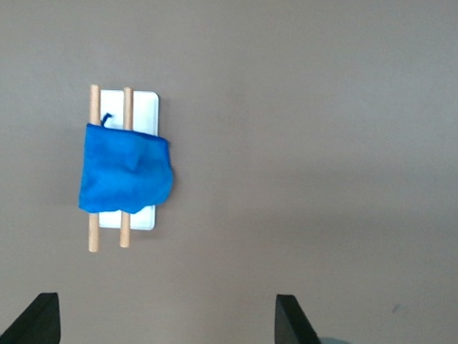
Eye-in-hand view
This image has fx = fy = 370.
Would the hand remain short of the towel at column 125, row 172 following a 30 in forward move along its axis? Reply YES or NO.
NO
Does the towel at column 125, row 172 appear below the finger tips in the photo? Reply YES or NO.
NO
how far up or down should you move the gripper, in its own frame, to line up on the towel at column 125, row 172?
up 3.9 cm
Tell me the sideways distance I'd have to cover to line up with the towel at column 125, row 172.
left 8.5 cm
